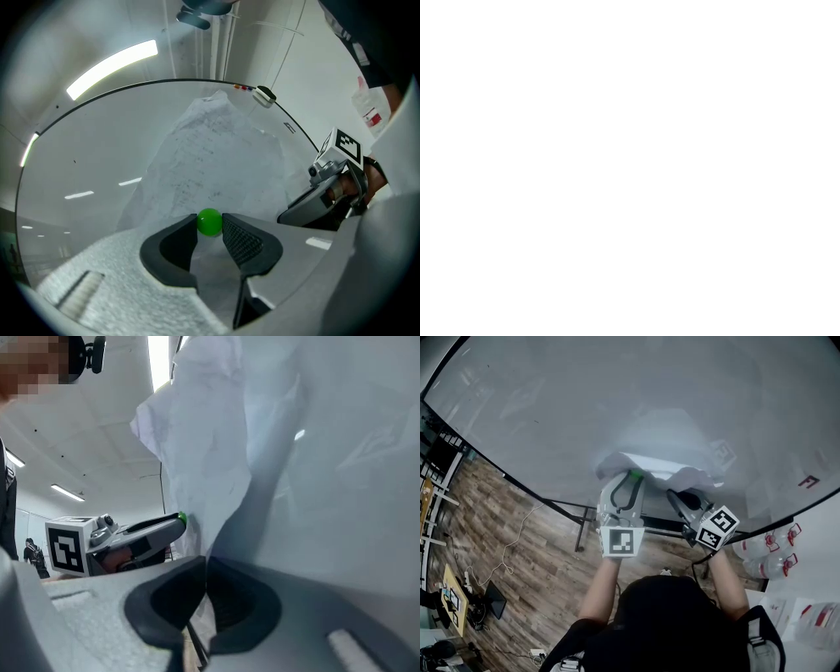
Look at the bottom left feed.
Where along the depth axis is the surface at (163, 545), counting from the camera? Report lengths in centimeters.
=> 17 cm or so.
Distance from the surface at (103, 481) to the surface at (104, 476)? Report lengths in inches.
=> It's about 16 in.
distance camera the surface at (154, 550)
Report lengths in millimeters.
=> That's 162 mm.
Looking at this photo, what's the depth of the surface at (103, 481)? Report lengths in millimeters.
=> That's 3985 mm.
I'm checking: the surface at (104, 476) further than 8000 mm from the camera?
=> no
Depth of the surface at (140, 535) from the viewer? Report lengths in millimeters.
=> 152 mm, roughly.
